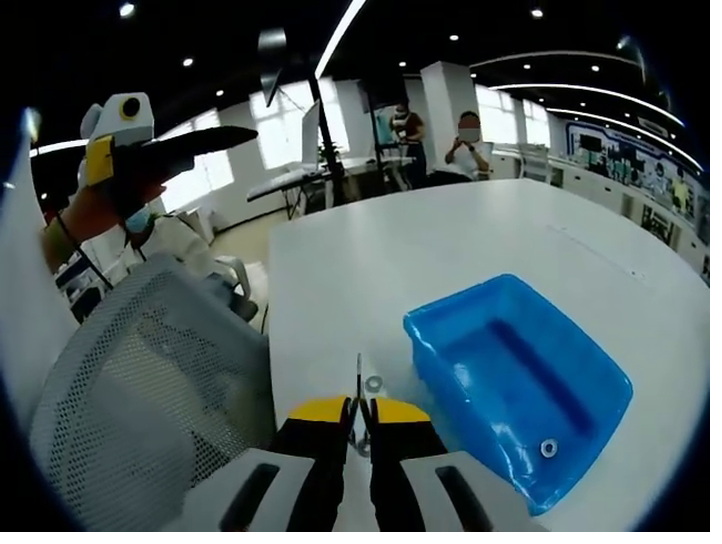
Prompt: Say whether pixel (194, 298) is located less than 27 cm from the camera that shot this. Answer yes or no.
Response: yes

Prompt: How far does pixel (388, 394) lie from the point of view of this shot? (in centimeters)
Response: 17.4

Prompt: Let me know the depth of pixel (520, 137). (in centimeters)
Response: 391.4

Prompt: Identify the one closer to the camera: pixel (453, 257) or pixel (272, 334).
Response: pixel (272, 334)

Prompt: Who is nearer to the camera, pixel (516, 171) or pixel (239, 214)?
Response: pixel (516, 171)

